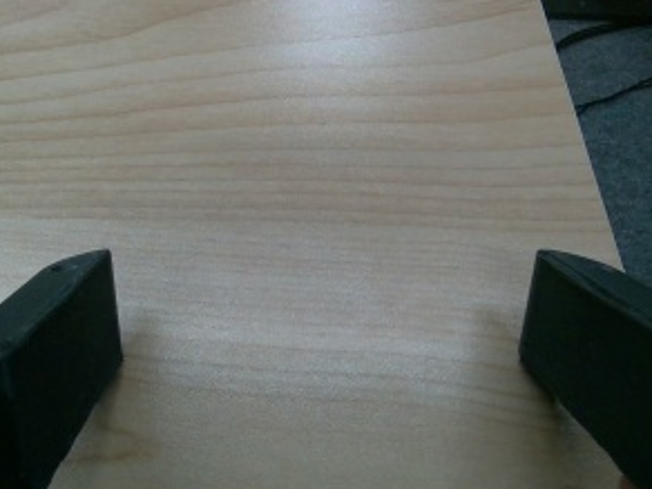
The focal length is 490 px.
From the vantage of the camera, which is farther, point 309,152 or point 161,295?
point 309,152

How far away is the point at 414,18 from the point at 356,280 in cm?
9.2

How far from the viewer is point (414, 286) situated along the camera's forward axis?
111mm

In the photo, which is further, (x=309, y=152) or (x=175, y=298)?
(x=309, y=152)

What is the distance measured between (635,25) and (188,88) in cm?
141.4

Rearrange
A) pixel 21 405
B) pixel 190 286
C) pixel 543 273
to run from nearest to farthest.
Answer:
pixel 21 405, pixel 543 273, pixel 190 286

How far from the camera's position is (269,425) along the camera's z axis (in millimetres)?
94

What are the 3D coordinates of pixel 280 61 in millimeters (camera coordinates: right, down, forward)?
(-14, -54, 141)

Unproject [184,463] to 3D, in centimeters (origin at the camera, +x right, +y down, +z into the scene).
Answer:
(-2.7, 4.1, 8.9)

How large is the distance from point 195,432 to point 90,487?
0.021 meters

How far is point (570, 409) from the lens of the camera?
8.0 cm

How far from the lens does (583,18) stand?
3.935 ft

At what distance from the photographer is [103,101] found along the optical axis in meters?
0.129

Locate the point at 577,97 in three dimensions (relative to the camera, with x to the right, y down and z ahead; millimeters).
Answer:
(538, -319, 1098)

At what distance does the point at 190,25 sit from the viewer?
0.479ft

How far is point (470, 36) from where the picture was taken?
15.2 centimetres

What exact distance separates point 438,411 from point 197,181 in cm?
7.6

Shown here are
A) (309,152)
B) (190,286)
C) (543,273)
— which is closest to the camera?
(543,273)

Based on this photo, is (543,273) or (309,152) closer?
(543,273)

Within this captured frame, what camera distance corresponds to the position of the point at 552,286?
0.274 ft

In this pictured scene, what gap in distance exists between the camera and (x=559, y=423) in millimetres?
99

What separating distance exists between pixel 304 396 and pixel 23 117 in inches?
4.14

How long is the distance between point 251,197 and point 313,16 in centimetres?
7.0
